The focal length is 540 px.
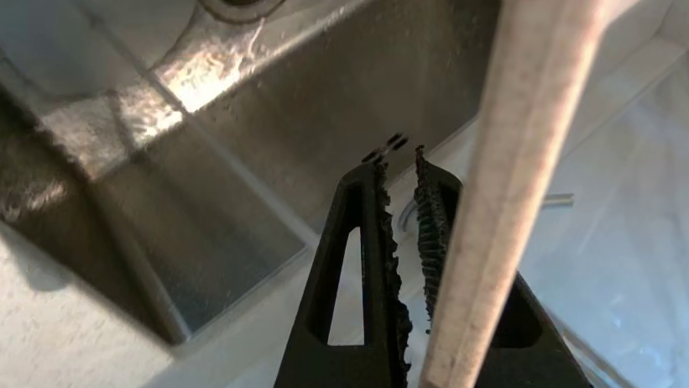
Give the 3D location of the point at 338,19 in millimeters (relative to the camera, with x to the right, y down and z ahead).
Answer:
(-7, -194, 601)

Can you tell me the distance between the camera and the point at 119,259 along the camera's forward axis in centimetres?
47.0

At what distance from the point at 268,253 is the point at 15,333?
220mm

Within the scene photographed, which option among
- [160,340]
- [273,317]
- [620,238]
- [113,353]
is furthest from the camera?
[620,238]

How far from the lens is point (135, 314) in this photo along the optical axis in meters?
0.399

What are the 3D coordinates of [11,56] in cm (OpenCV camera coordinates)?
(-25.5, -10.5, 41.4)

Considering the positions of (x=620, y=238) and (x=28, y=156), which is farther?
(x=620, y=238)

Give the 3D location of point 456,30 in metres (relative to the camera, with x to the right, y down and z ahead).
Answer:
(0.122, -0.177, 0.585)

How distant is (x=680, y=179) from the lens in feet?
1.920

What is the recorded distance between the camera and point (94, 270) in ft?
1.357

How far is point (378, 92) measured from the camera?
553mm

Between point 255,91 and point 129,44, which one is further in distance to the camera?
point 255,91

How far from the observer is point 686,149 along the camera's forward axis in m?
0.605

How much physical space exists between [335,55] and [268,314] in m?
0.282

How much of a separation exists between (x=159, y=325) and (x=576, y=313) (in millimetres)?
381

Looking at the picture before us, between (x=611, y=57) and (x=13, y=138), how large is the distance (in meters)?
0.619

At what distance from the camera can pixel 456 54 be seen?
1.868 feet

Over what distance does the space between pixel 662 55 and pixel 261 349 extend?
1.969 ft

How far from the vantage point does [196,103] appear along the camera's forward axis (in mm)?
550

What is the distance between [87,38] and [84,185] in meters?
0.143

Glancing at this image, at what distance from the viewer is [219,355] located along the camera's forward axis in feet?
1.508

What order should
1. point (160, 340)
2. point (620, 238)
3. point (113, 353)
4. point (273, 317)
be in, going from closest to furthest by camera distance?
point (113, 353), point (160, 340), point (273, 317), point (620, 238)

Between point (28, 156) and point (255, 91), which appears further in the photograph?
point (255, 91)
